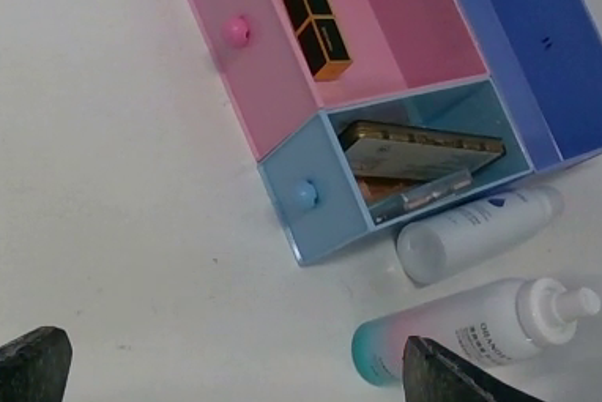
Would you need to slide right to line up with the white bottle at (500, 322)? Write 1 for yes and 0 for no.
1
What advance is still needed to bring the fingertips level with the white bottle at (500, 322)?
9.5 centimeters
